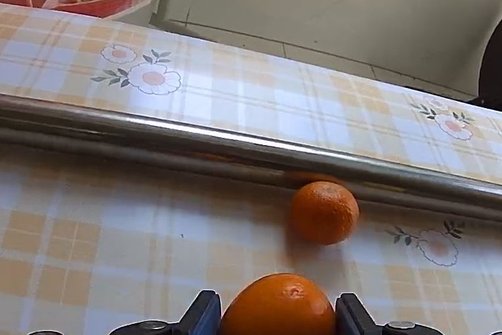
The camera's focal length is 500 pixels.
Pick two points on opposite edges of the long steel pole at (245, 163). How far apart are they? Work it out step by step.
Actual span ≈ 2.6 cm
Edge pixels: (243, 180), (250, 134)
Apparent span = sqrt((250 - 243)^2 + (180 - 134)^2) = 47 px
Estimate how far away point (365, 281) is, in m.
0.270
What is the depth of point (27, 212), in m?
0.230
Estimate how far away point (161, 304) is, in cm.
22.2
